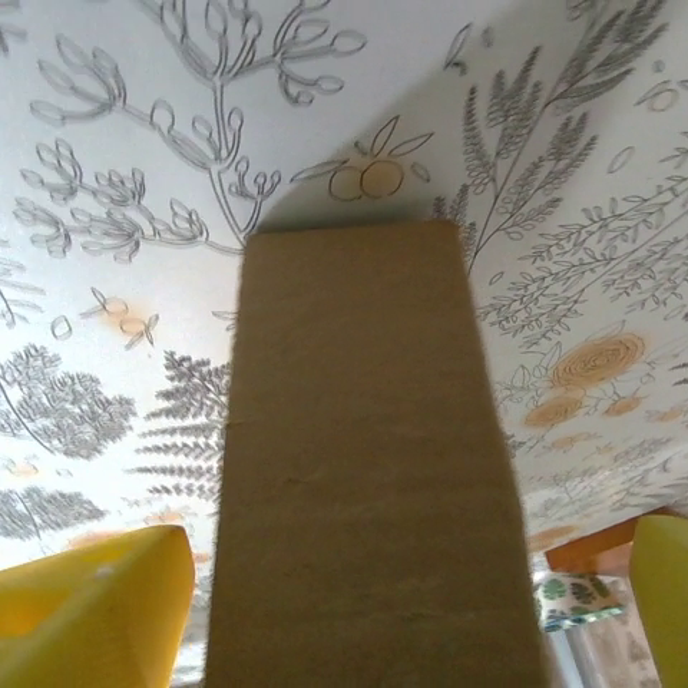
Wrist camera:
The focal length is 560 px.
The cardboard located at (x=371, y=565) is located 1.2 cm from the end effector's fingertips.
